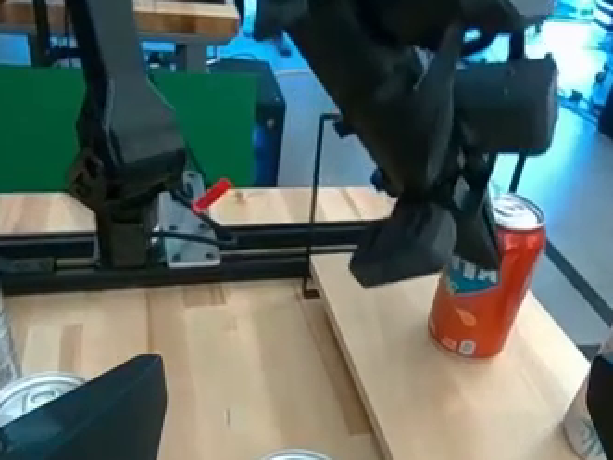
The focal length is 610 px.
how far is the orange can at x=480, y=292 off the gripper centerline, left or right?
A. left 9.4 centimetres B. right 9.4 centimetres
B
